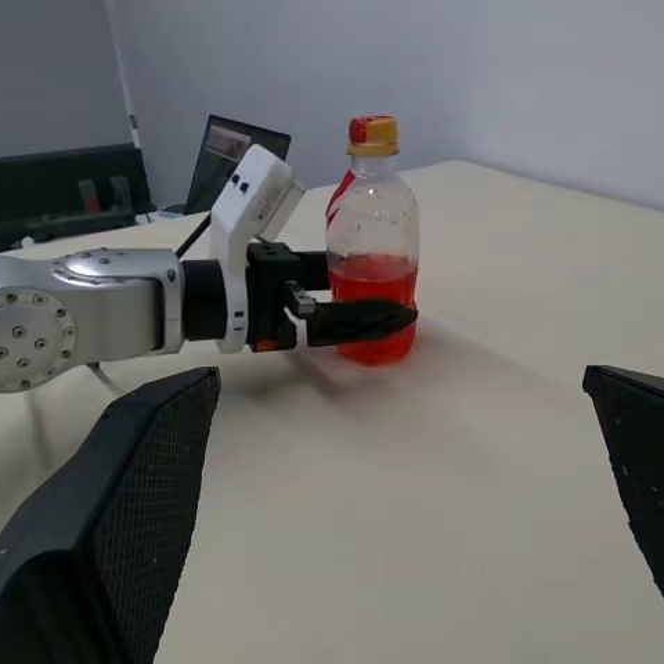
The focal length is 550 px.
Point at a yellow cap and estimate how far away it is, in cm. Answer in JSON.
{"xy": [372, 134], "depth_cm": 31.4}
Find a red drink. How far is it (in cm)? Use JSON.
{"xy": [372, 275], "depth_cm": 33.5}
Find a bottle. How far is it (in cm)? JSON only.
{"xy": [372, 215], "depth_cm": 32.2}
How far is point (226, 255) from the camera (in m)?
0.299
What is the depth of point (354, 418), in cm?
33.5
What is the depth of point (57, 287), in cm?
26.5
